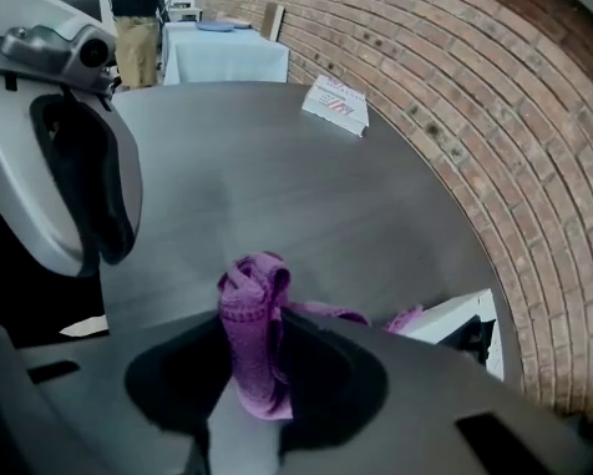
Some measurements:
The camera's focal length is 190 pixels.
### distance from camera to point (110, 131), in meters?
That's 0.066 m.

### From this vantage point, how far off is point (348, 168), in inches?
Around 14.2 in.

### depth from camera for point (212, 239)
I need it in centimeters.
20.6 cm.

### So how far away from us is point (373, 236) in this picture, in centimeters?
That's 30.4 cm.

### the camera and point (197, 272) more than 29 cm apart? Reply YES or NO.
NO

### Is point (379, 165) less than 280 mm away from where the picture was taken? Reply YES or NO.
NO

